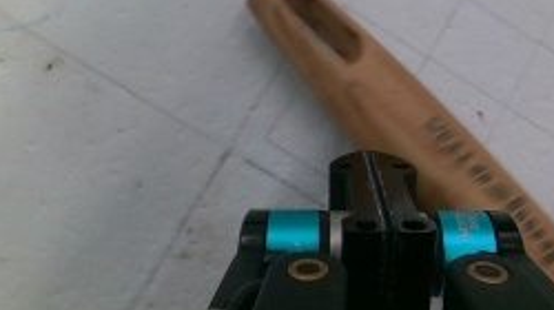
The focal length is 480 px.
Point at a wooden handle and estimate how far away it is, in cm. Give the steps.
Location: (395, 120)
Edges: (419, 197), (476, 140)
Apparent size = sqrt((476 - 419)**2 + (197 - 140)**2) = 81 px
True size ~ 1.6 cm
Depth = focal length * true size / apparent size = 480 * 1.6 / 81 = 9.5 cm
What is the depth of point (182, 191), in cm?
11.6
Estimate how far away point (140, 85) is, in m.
0.117
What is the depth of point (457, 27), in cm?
12.5
